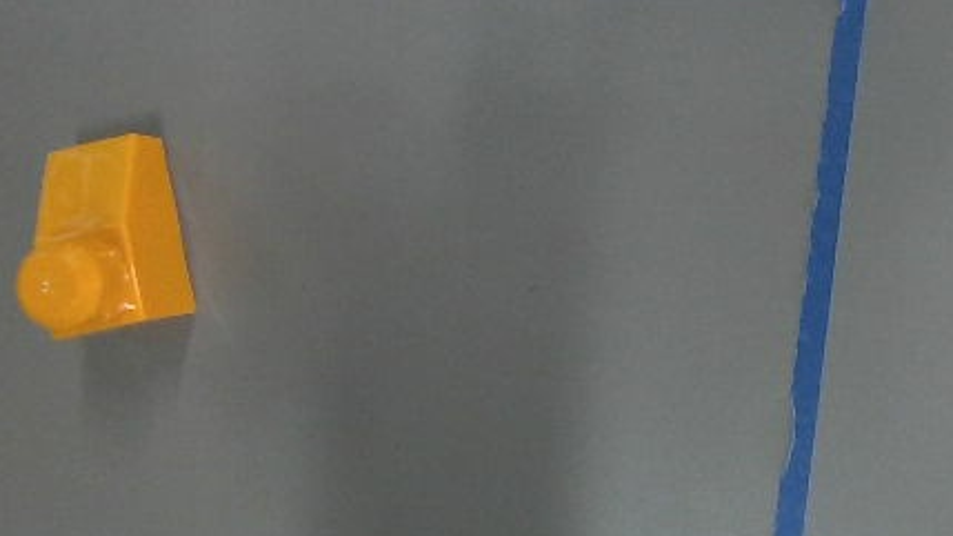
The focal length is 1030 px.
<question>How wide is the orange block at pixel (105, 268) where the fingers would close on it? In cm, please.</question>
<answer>4.8 centimetres</answer>
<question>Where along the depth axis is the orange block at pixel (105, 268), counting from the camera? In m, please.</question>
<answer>0.315 metres</answer>
